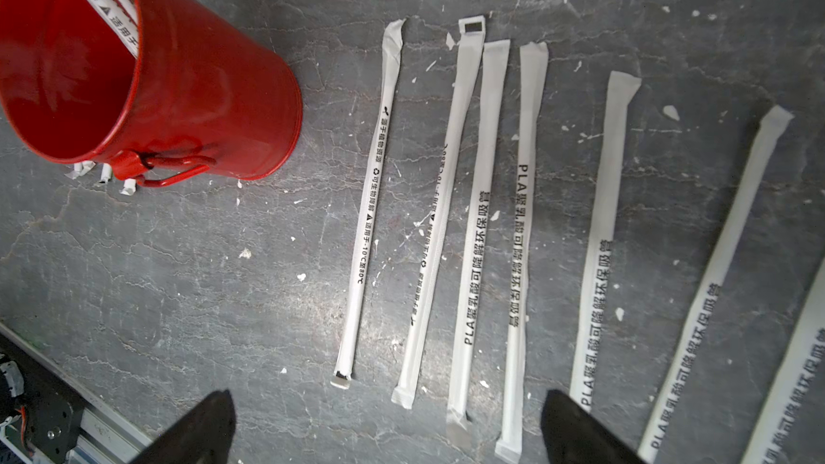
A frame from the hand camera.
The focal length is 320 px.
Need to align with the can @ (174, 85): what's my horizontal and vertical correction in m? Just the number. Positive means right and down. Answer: -0.097, -0.075
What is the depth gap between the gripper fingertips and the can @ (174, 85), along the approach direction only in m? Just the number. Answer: 0.087
